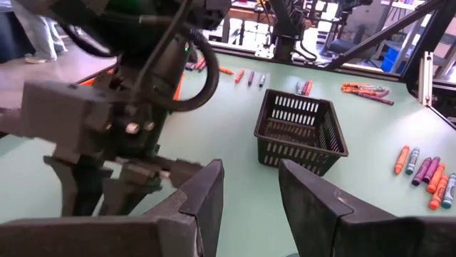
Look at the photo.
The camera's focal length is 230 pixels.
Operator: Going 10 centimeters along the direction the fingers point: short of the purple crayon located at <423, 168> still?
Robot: yep
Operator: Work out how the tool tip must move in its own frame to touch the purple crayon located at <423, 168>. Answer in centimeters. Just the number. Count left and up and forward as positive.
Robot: -30.0, -12.9, 22.9
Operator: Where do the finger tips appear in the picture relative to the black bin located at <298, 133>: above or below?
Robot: below
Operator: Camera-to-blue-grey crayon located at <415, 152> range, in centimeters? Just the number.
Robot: 41.1
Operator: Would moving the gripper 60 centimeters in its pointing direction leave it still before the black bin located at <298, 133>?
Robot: nope
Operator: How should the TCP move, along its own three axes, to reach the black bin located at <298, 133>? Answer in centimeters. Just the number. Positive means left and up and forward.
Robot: -11.3, -9.5, 30.0
